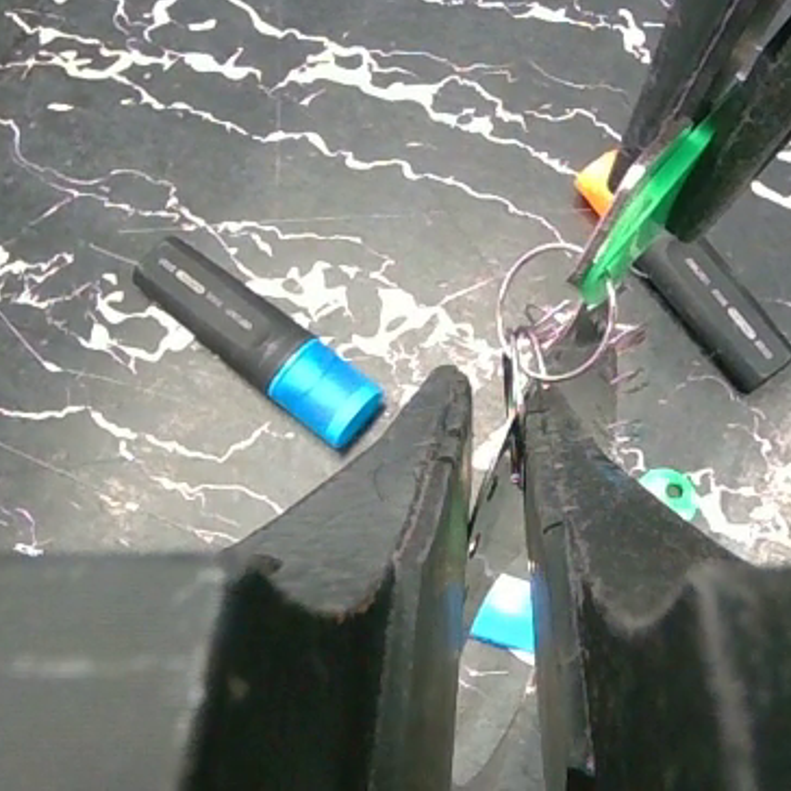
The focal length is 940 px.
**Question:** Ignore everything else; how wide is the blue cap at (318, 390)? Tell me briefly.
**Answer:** The blue cap at (318, 390): about 0.025 m.

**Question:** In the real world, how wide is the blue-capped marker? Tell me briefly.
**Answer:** It measures about 0.026 m.

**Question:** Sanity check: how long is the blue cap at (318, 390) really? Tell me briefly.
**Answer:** It's 0.036 m long.

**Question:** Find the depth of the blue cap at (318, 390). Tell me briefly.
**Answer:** The camera is 0.328 m from the blue cap at (318, 390).

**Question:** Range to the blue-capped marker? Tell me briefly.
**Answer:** Maybe 0.334 m.

